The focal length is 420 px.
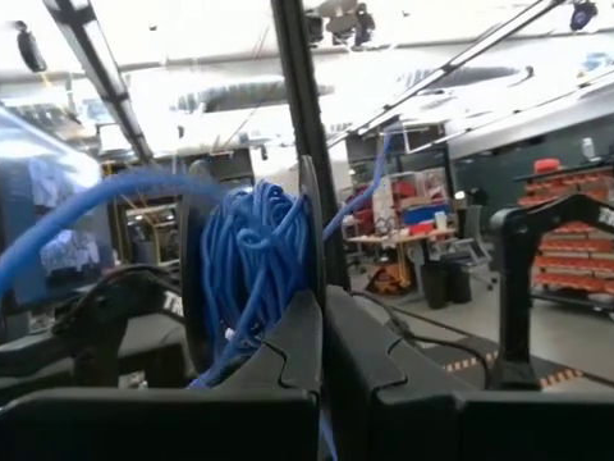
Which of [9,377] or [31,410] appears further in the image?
[9,377]

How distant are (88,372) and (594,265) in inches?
152.22

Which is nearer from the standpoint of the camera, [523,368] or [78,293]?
[523,368]

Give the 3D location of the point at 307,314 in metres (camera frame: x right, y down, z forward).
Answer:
(0.000, 0.017, 0.084)

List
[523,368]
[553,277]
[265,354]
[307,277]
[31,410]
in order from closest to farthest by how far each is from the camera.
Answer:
[31,410] → [265,354] → [307,277] → [523,368] → [553,277]

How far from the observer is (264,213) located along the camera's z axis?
0.386 ft

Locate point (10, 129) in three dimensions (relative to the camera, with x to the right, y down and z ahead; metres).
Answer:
(-0.626, -0.212, 0.837)

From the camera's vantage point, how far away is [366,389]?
0.064 m

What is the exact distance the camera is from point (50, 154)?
102.5 centimetres

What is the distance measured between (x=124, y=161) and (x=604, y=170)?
457.8cm

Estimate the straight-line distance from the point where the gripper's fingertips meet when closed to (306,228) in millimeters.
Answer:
21

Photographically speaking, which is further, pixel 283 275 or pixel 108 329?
pixel 108 329

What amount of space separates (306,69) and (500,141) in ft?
18.290

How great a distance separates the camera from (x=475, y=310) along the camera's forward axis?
4.109 m

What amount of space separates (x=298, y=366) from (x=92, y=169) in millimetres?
1507

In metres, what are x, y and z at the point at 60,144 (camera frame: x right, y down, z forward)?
(-0.687, -0.240, 1.114)

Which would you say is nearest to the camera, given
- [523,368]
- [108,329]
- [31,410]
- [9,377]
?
[31,410]

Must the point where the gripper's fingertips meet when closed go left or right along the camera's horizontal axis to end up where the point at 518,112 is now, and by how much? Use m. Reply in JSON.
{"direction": "right", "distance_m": 2.661}

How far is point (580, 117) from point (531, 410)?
20.381ft

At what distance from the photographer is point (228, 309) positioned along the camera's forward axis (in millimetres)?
116

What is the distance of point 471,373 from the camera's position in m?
2.763

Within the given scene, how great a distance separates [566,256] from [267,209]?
161.43 inches

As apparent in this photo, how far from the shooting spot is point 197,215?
121 millimetres

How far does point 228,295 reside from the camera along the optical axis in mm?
115

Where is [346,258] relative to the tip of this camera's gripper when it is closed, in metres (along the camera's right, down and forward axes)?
(0.050, 0.019, 0.479)

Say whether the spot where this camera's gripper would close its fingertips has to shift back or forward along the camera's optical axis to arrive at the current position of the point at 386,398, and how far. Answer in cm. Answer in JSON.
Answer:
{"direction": "back", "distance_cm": 5.2}

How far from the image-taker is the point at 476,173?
5.566 metres
